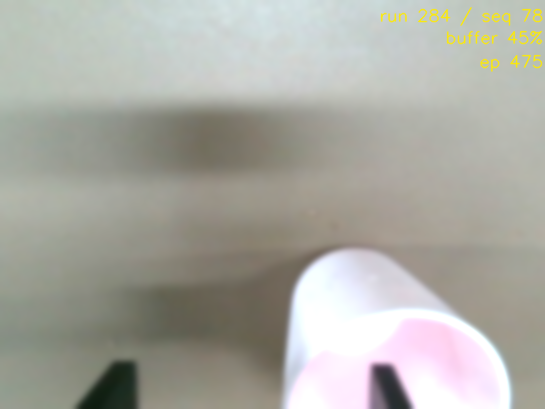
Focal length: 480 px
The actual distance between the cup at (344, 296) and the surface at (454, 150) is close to 9.3 cm.
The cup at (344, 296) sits 16.6 cm from the camera.
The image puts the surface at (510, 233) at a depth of 22.5 cm.
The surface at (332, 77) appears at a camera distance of 20.1 cm.
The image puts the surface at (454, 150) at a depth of 21.2 cm.
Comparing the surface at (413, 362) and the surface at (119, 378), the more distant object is the surface at (413, 362).
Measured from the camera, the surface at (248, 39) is 19.6 cm away.
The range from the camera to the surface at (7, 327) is 22.7 cm.
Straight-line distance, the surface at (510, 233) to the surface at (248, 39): 15.1 cm.
